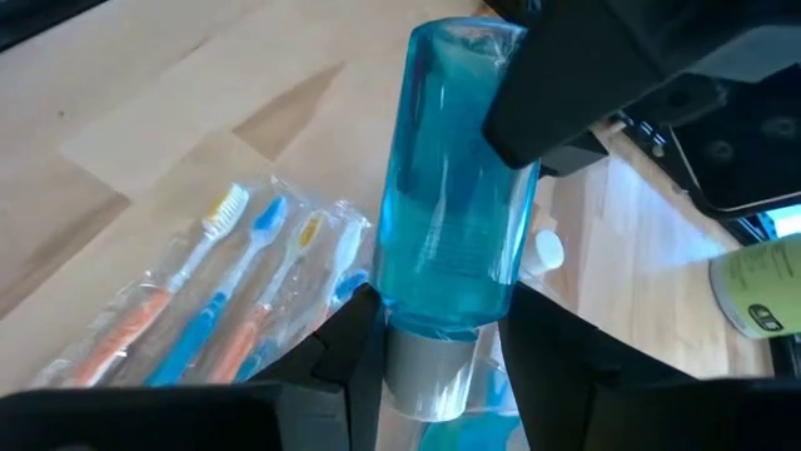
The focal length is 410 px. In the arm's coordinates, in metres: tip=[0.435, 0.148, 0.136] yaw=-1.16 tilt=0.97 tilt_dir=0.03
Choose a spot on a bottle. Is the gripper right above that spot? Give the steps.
Bottle: pixel (457, 198)
Where the gripper would land: (447, 294)
Error right in the image ≈ -0.017 m, ignoring height (the point only appears right of the landing spot because of the viewpoint)
Error up in the image ≈ 0.008 m
Image right, in the arm's axes = (cos(yaw), sin(yaw)) = (cos(-1.16), sin(-1.16)) = (0.399, -0.917)
Image up, in the arm's axes = (-sin(yaw), cos(yaw)) = (0.917, 0.399)
Move = error right × image right + error up × image up = -0.017 × (0.399, -0.917) + 0.008 × (0.917, 0.399) = (0.001, 0.019) m
New position = tip + move = (0.435, 0.148) + (0.001, 0.019) = (0.436, 0.167) m
Distance to move = √(0.001² + 0.019²) = 0.019 m
Lined up (within 0.02 m)? 0.019 < 0.02, so yes
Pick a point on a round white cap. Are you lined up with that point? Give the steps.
Round white cap: pixel (427, 362)
Where the gripper would land: (447, 294)
Error right in the image ≈ -0.012 m
Error up in the image ≈ -0.020 m
Image right, in the arm's axes = (cos(yaw), sin(yaw)) = (cos(-1.16), sin(-1.16)) = (0.399, -0.917)
Image up, in the arm's axes = (-sin(yaw), cos(yaw)) = (0.917, 0.399)
Move = error right × image right + error up × image up = -0.012 × (0.399, -0.917) + (-0.020) × (0.917, 0.399) = (-0.023, 0.003) m
New position = tip + move = (0.435, 0.148) + (-0.023, 0.003) = (0.412, 0.151) m
Distance to move = √((-0.023)² + 0.003²) = 0.023 m
Lined up (within 0.02 m)? 0.023 ≥ 0.02, so no
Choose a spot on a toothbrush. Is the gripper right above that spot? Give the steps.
Toothbrush: pixel (220, 219)
Where the gripper would land: (447, 294)
Error right in the image ≈ -0.060 m
Error up in the image ≈ 0.073 m
Image right, in the arm's axes = (cos(yaw), sin(yaw)) = (cos(-1.16), sin(-1.16)) = (0.399, -0.917)
Image up, in the arm's axes = (-sin(yaw), cos(yaw)) = (0.917, 0.399)
Move = error right × image right + error up × image up = -0.060 × (0.399, -0.917) + 0.073 × (0.917, 0.399) = (0.043, 0.084) m
New position = tip + move = (0.435, 0.148) + (0.043, 0.084) = (0.478, 0.232) m
Distance to move = √(0.043² + 0.084²) = 0.094 m
Lined up (within 0.02 m)? 0.094 ≥ 0.02, so no
